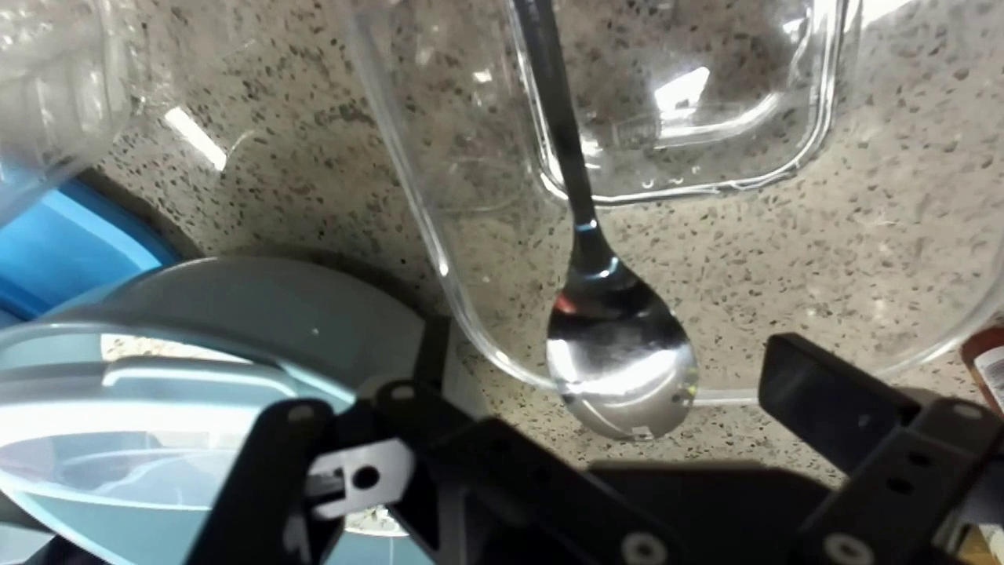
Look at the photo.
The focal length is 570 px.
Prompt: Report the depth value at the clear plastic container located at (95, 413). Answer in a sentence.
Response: The distance from the camera to the clear plastic container located at (95, 413) is 6.0 inches.

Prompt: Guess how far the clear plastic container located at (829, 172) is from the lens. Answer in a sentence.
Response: From where the picture was taken, the clear plastic container located at (829, 172) is about 7.9 inches away.

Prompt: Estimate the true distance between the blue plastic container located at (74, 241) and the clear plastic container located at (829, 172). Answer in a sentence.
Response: The real-world distance between the blue plastic container located at (74, 241) and the clear plastic container located at (829, 172) is approximately 12.6 inches.

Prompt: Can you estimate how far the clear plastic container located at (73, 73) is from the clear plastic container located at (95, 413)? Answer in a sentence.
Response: Measured in 3D, the distance from the clear plastic container located at (95, 413) to the clear plastic container located at (73, 73) is 4.3 inches.

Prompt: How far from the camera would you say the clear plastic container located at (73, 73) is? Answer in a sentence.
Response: The clear plastic container located at (73, 73) appears at a camera distance of 7.2 inches.

